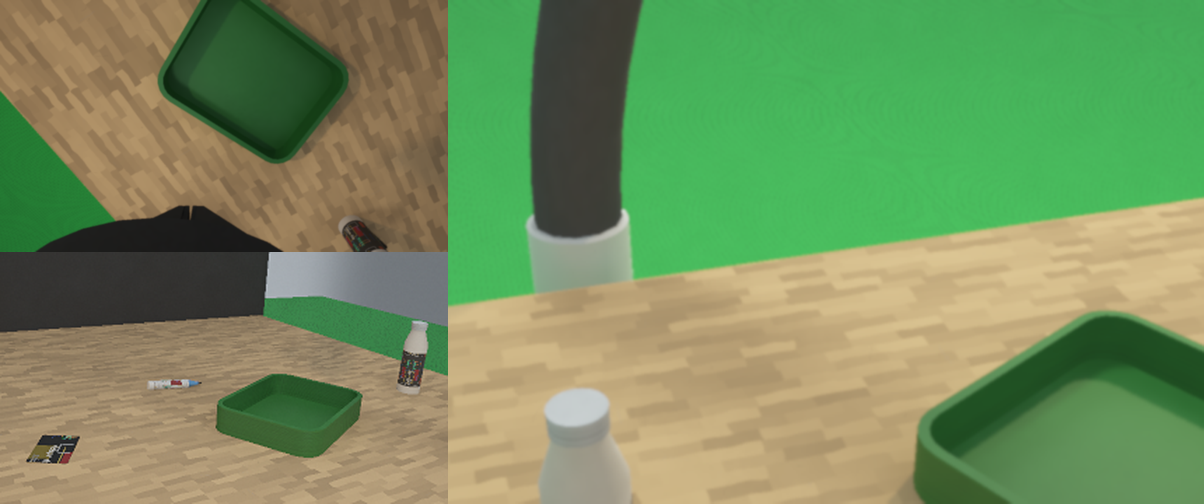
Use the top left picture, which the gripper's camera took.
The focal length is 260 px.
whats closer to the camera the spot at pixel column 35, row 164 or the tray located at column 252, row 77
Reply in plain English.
Checking the spot at pixel column 35, row 164 against the tray located at column 252, row 77, the one with less depth is the tray located at column 252, row 77.
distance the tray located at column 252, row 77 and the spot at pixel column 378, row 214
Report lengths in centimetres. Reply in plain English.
distance from the tray located at column 252, row 77 to the spot at pixel column 378, row 214 is roughly 35.6 cm
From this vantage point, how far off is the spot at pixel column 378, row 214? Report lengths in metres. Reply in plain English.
The camera is separated from the spot at pixel column 378, row 214 by 0.480 m.
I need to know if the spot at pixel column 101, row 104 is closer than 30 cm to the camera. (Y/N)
N
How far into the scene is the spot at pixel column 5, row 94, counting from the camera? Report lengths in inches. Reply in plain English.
The depth of the spot at pixel column 5, row 94 is 15.5 in.
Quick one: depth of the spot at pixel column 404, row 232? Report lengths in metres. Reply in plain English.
Measured from the camera, the spot at pixel column 404, row 232 is 0.493 m away.
